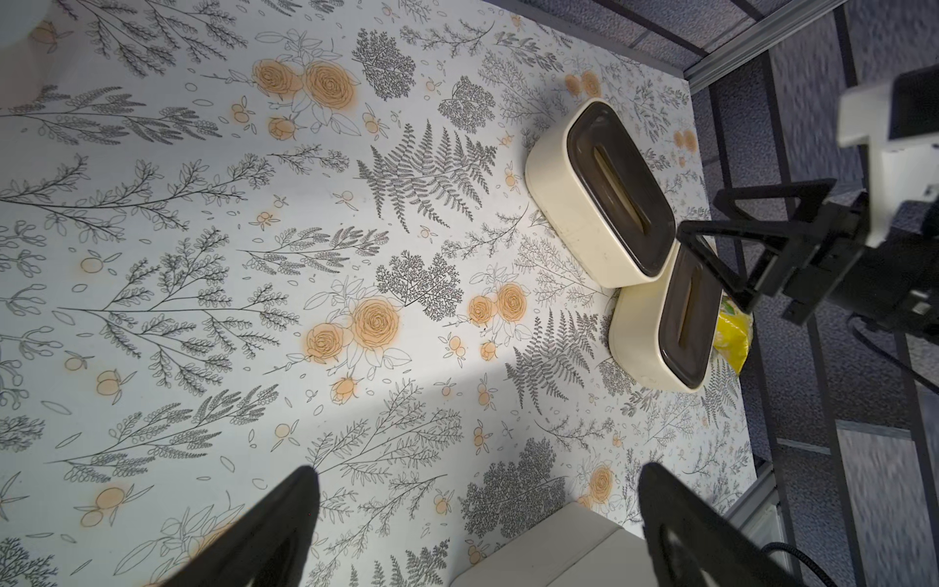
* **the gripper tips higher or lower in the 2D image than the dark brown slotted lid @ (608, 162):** lower
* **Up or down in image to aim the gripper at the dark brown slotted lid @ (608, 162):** up
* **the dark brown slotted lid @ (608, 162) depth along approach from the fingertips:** 321 millimetres
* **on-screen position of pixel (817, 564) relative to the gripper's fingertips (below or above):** below
